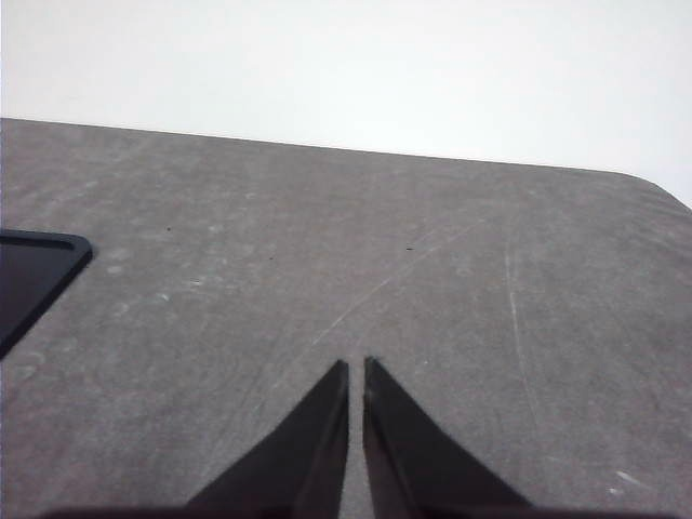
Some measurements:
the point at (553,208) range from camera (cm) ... 59.1
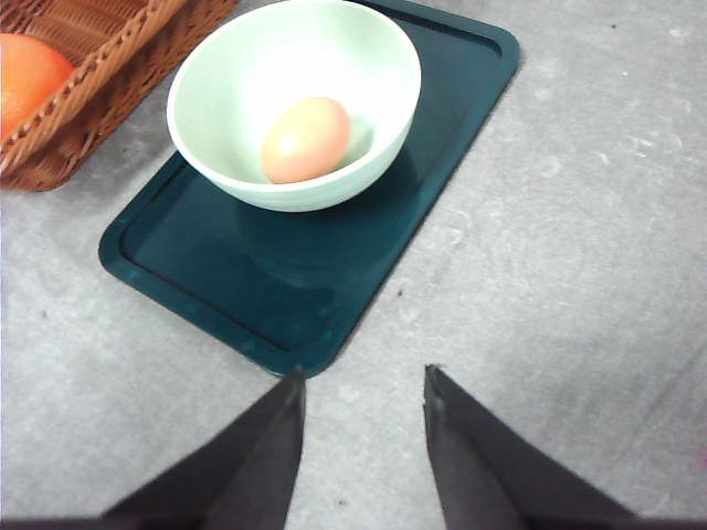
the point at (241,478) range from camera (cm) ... 7.7
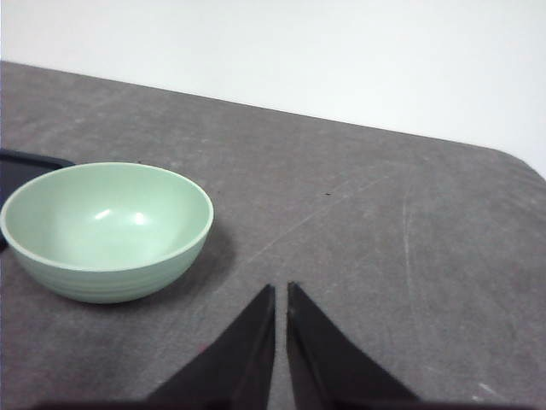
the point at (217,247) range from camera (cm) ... 34.6
